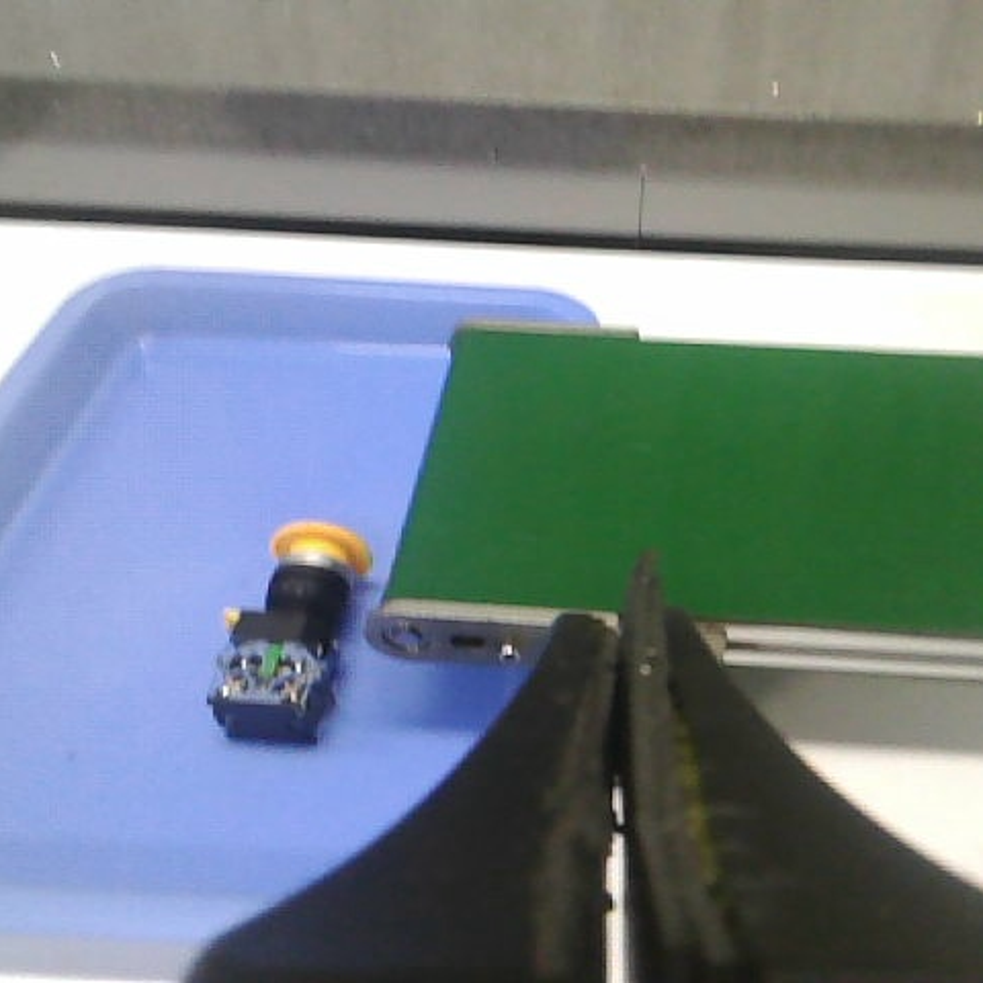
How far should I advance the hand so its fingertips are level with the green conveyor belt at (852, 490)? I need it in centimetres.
about 23.2 cm
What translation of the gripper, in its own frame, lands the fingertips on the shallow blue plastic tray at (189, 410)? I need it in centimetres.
19.6 cm to the left, 7.7 cm down and 35.8 cm forward
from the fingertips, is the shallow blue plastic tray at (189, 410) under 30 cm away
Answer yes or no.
no
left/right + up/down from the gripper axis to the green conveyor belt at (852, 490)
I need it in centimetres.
8.6 cm to the right and 6.7 cm down
